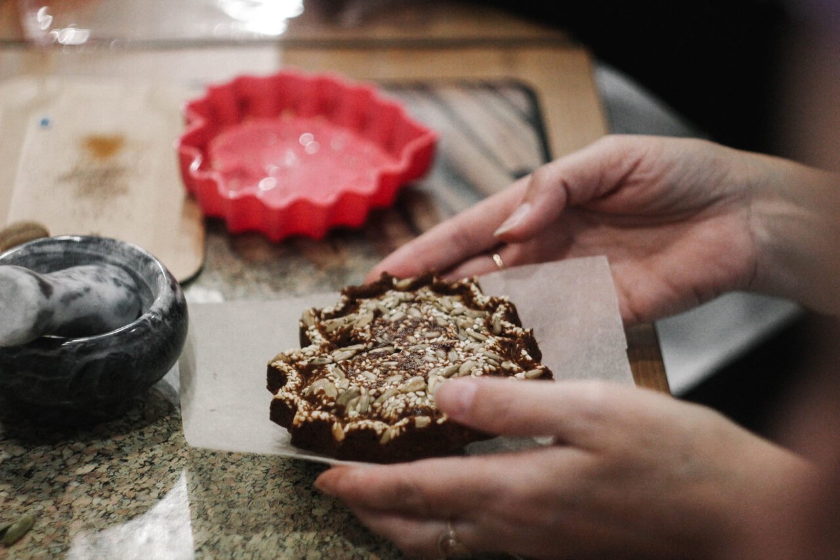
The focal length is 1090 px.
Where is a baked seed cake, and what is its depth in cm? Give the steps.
Location: (394, 366)
Edge pixels: (270, 414), (520, 323)
Size in pixels = sqrt((520 - 270)**2 + (414 - 323)**2) = 266 px
Real size ~ 11.5 cm
Depth = focal length * real size / size in pixels = 1090 * 11.5 / 266 = 47.1 cm
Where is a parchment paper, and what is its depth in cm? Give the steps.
Location: (273, 331)
Edge pixels: (182, 385), (615, 311)
Size in pixels = sqrt((615 - 182)**2 + (385 - 311)**2) = 439 px
Real size ~ 20.7 cm
Depth = focal length * real size / size in pixels = 1090 * 20.7 / 439 = 51.4 cm
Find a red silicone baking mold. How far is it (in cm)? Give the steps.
Location: (299, 153)
Edge pixels: (178, 153), (432, 149)
Size in pixels = sqrt((432 - 178)**2 + (153 - 149)**2) = 254 px
Real size ~ 15.2 cm
Depth = focal length * real size / size in pixels = 1090 * 15.2 / 254 = 65.2 cm
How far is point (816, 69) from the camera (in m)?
0.721
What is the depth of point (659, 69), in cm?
84.4
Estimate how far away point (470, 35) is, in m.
0.819
